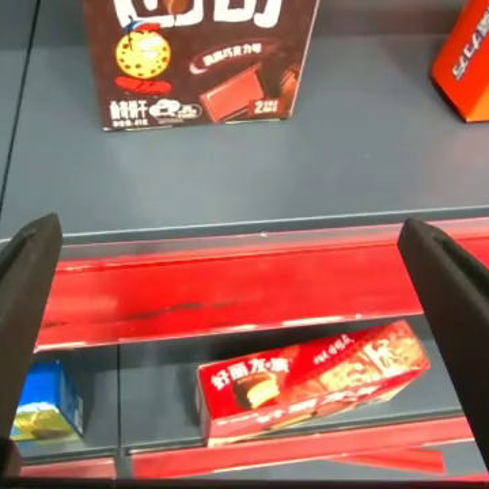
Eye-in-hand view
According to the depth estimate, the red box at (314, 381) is 45.4 cm from the camera.
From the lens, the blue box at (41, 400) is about 42.9 cm away.
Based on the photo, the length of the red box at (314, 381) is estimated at 23.9 cm.
